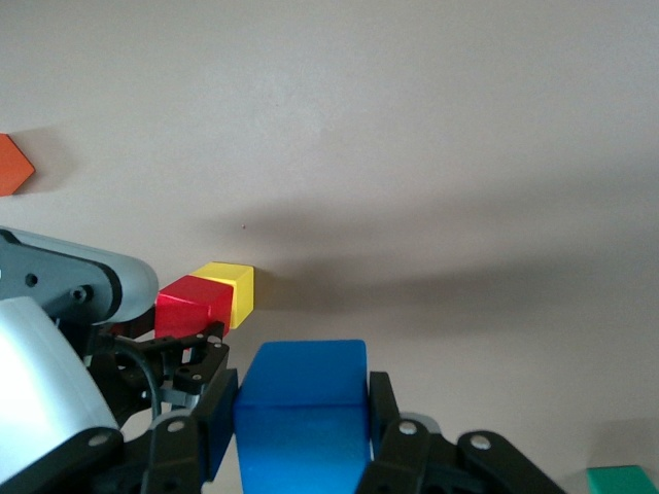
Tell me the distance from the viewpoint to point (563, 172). Roughly 343 mm
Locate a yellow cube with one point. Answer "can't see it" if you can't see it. (243, 290)
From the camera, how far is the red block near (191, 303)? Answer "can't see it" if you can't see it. Roughly 323 mm
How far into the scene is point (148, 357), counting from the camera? Roughly 226 mm
